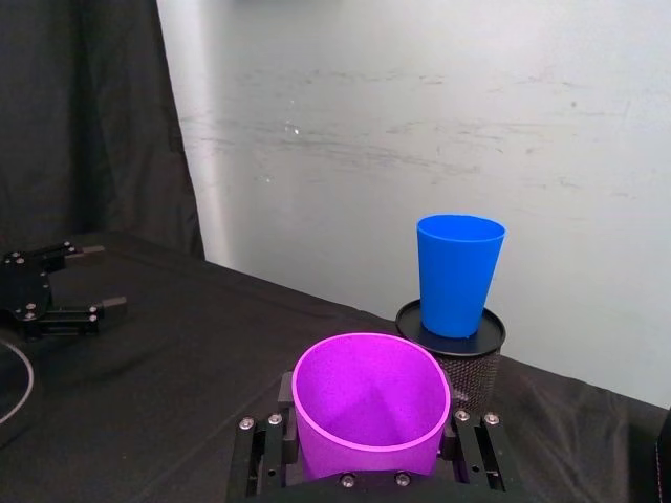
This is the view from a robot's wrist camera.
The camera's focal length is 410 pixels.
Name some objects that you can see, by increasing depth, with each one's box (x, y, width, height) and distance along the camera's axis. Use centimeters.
blue cup: [417, 215, 88, 123], 27.9 cm
black mesh container: [396, 301, 109, 114], 29.2 cm

